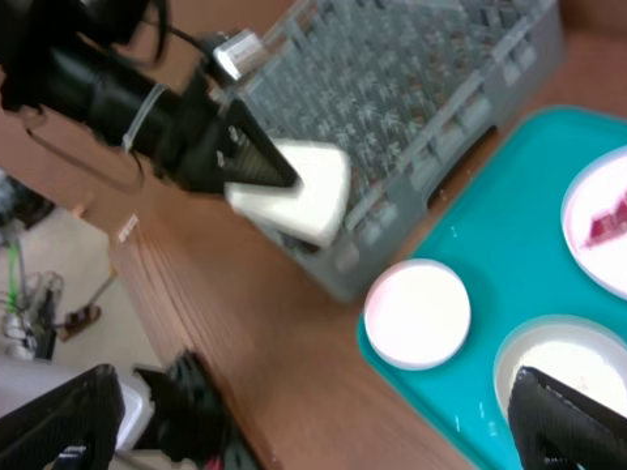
shallower of the spot at pixel 597,299 and the spot at pixel 485,46 - The spot at pixel 597,299
distance between the spot at pixel 597,299 and the spot at pixel 410,43 - 495mm
the spot at pixel 251,203 depth (from camera) - 375mm
depth to the spot at pixel 410,43 - 710mm
the spot at pixel 298,42 to the spot at pixel 485,46 straight line - 409mm
the spot at pixel 344,110 depth - 732mm
